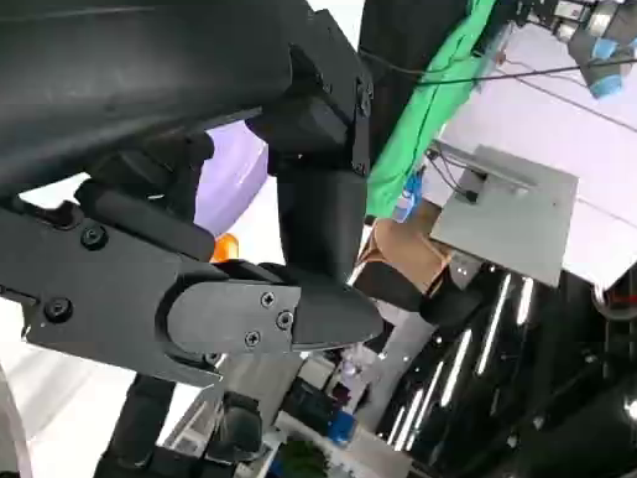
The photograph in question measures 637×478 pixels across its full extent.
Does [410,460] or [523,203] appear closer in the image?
[523,203]

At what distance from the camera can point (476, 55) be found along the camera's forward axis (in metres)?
1.099

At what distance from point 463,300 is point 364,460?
4202 millimetres

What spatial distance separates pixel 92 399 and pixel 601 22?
1178 mm

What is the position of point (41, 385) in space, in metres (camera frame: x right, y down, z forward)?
(-0.191, 0.102, 0.329)

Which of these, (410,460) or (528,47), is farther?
(410,460)

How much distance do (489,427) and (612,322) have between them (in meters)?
1.661

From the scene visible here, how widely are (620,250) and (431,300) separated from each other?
0.972 m

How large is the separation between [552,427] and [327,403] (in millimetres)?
2814

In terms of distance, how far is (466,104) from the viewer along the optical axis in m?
2.195

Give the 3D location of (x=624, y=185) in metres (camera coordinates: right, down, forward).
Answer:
(1.309, -0.233, 2.117)

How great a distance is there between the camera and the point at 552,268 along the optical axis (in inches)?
51.07

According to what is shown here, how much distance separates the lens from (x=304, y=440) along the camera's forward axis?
5744mm

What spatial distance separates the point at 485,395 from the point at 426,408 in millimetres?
825

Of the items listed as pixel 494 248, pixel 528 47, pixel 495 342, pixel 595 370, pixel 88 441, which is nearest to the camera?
pixel 88 441

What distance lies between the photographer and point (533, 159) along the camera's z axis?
2218 mm

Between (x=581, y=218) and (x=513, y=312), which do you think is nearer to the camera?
(x=581, y=218)

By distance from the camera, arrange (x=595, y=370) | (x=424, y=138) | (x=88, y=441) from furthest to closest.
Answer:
(x=595, y=370), (x=424, y=138), (x=88, y=441)

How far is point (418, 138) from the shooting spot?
94.1cm

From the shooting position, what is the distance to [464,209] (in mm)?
1437

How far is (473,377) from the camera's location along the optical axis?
5.311 metres

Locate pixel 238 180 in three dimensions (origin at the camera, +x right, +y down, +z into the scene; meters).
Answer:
(-0.075, -0.055, 0.452)

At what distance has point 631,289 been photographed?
405.3cm
